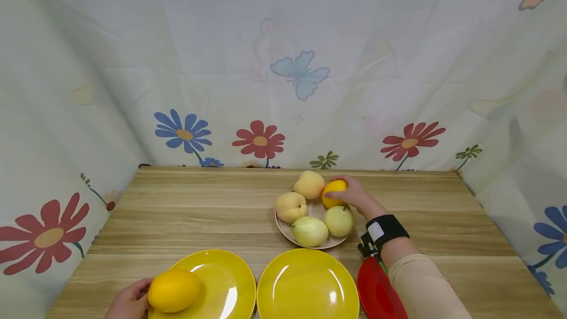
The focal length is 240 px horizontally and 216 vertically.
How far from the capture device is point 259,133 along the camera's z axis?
664 mm

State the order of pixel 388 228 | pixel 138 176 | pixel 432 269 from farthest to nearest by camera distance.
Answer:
1. pixel 138 176
2. pixel 388 228
3. pixel 432 269

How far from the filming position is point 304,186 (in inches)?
24.08

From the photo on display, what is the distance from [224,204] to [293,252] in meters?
0.25

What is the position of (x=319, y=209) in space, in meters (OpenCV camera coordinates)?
(0.097, 0.151, 0.648)

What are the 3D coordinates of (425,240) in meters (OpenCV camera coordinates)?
(0.346, 0.219, 0.581)

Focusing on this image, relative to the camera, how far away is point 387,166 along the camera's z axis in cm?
75.4

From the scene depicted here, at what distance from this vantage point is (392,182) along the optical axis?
712 millimetres

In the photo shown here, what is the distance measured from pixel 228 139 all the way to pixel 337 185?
33.2 cm

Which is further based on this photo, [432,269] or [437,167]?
[437,167]

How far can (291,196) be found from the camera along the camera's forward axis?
1.900 feet

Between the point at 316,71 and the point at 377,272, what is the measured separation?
0.48 m

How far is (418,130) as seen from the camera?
2.047ft

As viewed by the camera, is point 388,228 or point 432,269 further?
point 388,228

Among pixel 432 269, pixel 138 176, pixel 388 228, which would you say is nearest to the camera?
pixel 432 269

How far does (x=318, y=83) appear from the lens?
1.751ft

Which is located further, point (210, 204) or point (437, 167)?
point (437, 167)

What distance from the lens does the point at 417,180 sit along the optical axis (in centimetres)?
73.3

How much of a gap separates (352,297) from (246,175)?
1.484ft

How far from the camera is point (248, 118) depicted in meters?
0.63

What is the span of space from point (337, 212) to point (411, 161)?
0.36 m

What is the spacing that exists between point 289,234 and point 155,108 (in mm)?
478

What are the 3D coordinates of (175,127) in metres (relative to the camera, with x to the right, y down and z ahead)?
(-0.290, -0.096, 0.646)
